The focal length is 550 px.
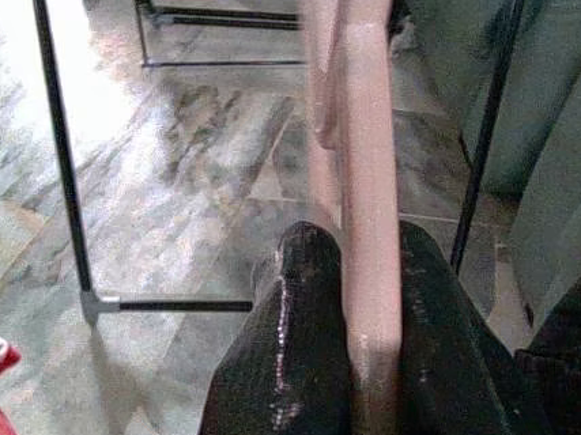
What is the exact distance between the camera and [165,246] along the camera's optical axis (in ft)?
2.977

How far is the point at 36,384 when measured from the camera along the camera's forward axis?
2.514 ft

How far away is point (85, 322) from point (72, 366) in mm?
67

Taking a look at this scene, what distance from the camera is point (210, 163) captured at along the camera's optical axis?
102.1 centimetres

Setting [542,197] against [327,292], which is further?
[542,197]

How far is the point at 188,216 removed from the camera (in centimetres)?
94.5

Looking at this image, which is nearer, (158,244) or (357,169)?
(357,169)

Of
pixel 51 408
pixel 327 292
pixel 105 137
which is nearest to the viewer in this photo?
pixel 327 292

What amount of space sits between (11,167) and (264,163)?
1.482ft

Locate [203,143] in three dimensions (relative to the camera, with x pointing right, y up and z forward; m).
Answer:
(-0.166, 0.142, 1.050)

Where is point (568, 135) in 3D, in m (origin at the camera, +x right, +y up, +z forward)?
(0.363, 0.108, 0.702)

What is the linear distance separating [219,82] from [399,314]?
44.83 inches

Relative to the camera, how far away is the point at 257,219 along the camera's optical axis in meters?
0.951

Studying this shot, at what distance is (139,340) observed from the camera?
2.650 feet

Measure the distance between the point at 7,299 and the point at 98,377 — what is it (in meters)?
0.197

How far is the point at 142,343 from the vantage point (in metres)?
0.807

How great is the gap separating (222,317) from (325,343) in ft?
2.590

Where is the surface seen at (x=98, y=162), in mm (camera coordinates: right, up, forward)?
(-350, 101, 1007)

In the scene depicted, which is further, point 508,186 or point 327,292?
point 508,186

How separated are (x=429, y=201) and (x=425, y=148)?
0.435 ft

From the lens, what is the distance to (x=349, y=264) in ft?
0.223

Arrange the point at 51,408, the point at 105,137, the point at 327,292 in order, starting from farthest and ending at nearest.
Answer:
the point at 105,137
the point at 51,408
the point at 327,292

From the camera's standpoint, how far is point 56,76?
0.640 m
